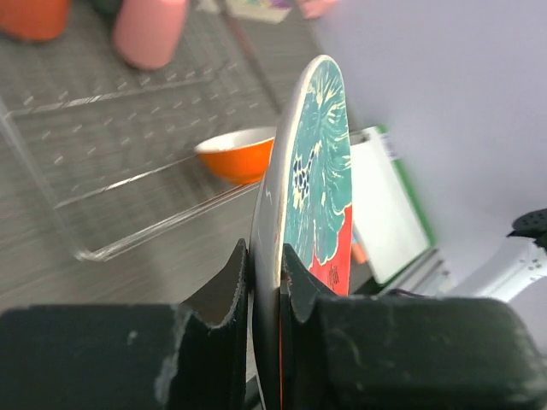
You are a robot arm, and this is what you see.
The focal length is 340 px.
Is the spot at pixel (531,221) out past 29 cm from the camera?
Yes.
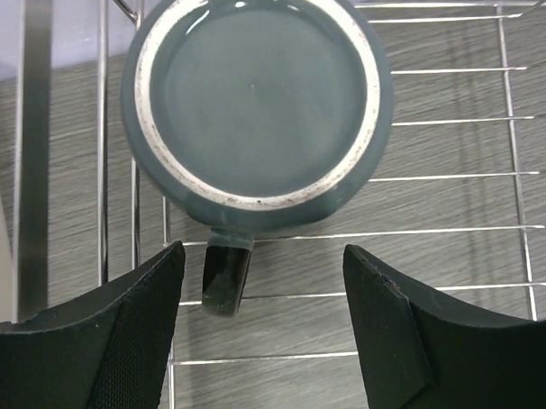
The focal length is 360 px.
Is the spot at pixel (93,291) out past 14 cm from the camera?
No.
